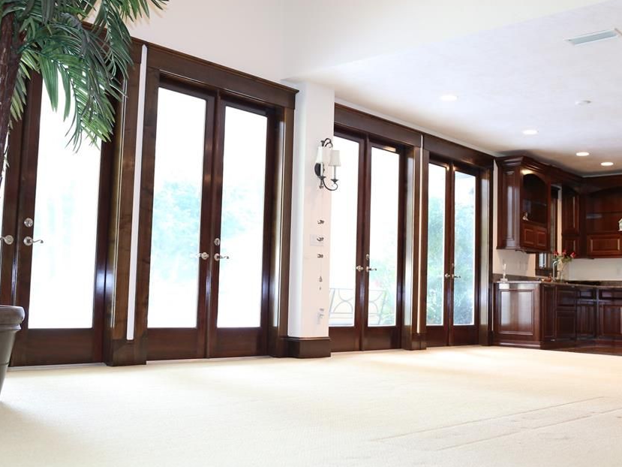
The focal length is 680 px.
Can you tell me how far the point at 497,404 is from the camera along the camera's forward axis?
380 centimetres

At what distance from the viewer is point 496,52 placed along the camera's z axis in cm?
548

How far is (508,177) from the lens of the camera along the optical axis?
29.8 ft

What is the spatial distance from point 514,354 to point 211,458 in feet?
18.8

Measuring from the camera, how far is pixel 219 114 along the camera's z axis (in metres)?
5.86

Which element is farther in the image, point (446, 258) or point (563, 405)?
point (446, 258)

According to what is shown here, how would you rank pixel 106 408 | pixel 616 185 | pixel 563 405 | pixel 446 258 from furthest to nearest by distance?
1. pixel 616 185
2. pixel 446 258
3. pixel 563 405
4. pixel 106 408

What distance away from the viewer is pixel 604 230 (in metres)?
10.5

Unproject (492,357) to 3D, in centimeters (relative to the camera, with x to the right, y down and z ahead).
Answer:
(184, 126, 697)

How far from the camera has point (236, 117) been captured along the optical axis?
239 inches

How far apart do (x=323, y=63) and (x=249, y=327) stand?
2434 millimetres

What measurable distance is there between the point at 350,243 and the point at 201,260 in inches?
75.8

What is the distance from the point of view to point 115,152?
5.09 metres

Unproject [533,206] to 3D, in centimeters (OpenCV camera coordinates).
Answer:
(312, -37, 966)

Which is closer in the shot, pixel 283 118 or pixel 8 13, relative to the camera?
pixel 8 13

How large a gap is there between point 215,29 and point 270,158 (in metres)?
1.26

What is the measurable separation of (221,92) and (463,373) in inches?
121

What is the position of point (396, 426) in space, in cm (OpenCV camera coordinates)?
(38, 86, 304)

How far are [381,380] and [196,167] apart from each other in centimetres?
235

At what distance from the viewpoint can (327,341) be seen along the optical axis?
6351 mm

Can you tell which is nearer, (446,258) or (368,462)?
(368,462)

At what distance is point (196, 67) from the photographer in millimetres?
5584

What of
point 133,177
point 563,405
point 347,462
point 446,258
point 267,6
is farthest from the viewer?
point 446,258
